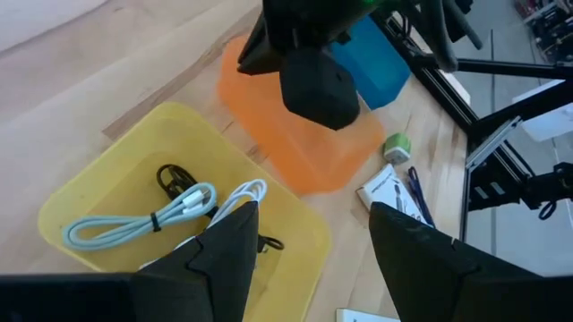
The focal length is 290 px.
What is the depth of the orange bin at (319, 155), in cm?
38.6
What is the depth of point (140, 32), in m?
0.31
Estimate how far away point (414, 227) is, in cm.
8.2
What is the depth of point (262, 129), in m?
0.33
